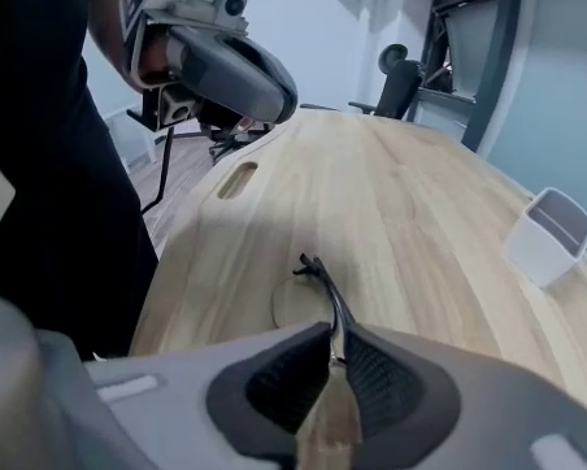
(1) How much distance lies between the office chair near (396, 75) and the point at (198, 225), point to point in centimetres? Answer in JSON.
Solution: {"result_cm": 106.0}
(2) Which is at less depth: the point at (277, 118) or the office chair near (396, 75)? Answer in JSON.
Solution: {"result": "point at (277, 118)"}
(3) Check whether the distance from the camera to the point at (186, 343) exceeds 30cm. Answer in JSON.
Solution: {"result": false}
